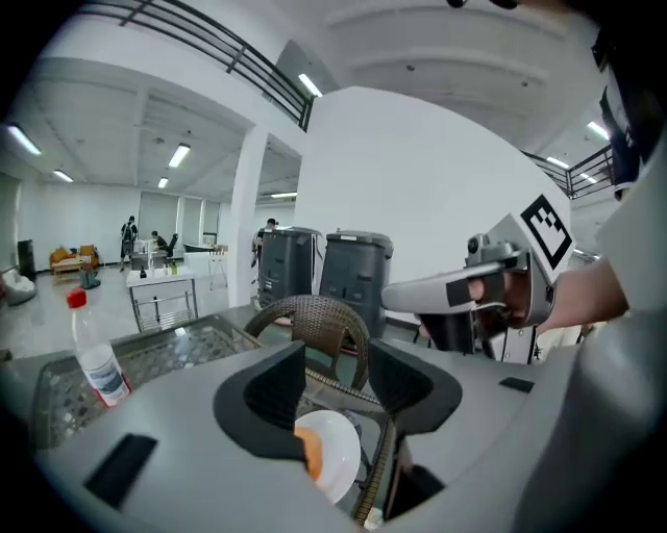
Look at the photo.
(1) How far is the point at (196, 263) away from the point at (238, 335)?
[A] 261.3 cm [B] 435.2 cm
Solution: [B]
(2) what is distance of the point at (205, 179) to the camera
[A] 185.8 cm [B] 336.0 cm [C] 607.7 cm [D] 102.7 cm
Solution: [B]
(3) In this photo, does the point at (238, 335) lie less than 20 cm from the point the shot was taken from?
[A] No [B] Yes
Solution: [A]
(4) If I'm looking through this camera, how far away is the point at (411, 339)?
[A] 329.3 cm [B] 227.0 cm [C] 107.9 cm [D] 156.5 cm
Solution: [D]
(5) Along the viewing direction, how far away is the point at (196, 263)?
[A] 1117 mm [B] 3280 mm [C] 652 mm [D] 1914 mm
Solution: [B]
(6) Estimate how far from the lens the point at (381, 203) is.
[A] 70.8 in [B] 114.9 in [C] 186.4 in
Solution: [A]
